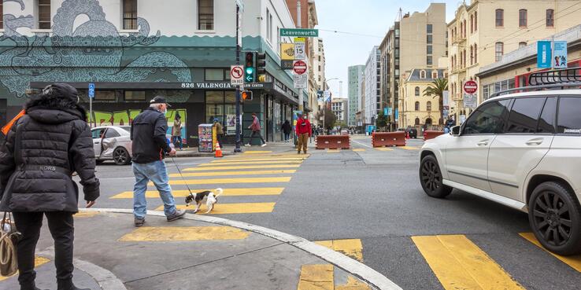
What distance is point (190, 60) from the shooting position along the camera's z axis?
2425cm

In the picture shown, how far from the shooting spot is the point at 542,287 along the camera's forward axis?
3.73m

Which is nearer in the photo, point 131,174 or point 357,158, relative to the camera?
point 131,174

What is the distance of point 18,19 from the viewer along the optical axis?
966 inches

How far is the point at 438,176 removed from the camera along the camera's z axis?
744 cm

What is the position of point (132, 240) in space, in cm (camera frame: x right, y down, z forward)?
(-208, 125, 552)

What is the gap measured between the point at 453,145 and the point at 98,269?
214 inches

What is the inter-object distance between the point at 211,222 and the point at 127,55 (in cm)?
2070

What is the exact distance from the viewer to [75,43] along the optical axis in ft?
79.3

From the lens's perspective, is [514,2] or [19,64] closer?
[19,64]

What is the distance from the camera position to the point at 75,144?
3.55m

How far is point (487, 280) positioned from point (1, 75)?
2836 cm

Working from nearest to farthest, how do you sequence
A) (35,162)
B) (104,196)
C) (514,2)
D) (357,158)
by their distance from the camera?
(35,162) < (104,196) < (357,158) < (514,2)

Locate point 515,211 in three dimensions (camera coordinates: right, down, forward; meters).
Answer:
(3.53, 1.04, 6.59)

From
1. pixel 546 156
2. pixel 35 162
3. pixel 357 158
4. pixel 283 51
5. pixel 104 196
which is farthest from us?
pixel 283 51

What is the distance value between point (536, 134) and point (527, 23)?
4778 cm

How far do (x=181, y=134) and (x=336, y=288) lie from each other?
20996 millimetres

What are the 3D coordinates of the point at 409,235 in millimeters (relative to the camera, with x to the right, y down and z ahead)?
(1526, 1158, 5367)

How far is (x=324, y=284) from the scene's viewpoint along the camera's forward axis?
12.6 feet

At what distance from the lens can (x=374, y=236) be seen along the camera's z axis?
536 centimetres

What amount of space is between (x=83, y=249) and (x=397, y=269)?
373cm

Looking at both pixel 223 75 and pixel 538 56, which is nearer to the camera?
pixel 538 56

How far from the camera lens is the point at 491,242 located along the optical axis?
504 cm
